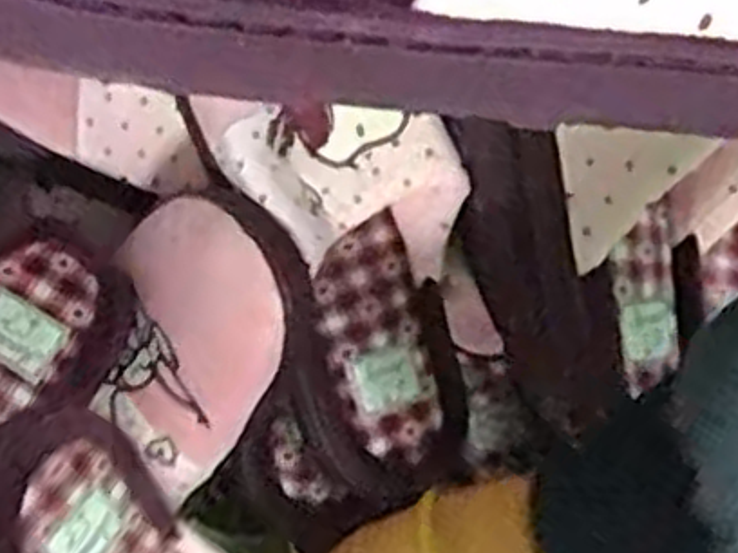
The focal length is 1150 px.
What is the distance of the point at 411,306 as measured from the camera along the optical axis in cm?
48.7

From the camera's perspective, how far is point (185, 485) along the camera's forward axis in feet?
1.489

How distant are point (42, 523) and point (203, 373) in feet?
0.272

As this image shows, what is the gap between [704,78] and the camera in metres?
0.196

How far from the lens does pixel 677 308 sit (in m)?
0.473

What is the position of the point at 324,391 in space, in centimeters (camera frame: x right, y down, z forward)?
(-1.8, 4.6, 45.5)

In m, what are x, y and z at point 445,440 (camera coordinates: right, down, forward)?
(0.031, 0.070, 0.489)

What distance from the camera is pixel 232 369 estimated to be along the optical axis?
0.426 metres

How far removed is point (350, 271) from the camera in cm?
47.3

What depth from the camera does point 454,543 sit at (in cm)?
36.7

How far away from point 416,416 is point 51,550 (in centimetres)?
16.2

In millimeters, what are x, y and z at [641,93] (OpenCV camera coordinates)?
(43, -29, 194)

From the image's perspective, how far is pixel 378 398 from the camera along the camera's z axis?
47.1cm

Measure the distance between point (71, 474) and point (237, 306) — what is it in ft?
0.287

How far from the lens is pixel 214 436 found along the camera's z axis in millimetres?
434
